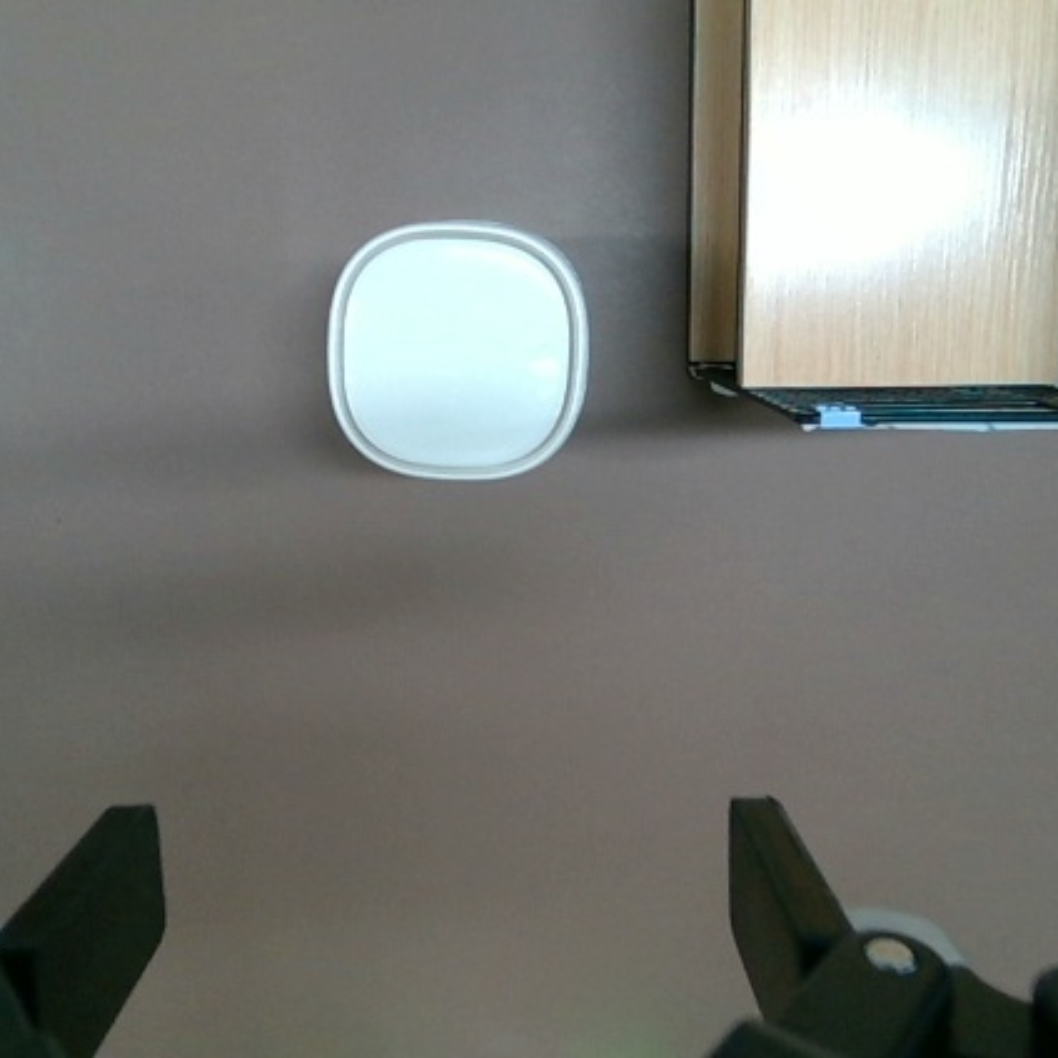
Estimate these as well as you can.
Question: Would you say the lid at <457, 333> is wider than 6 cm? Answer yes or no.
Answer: yes

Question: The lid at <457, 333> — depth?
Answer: Its depth is about 0.49 m.

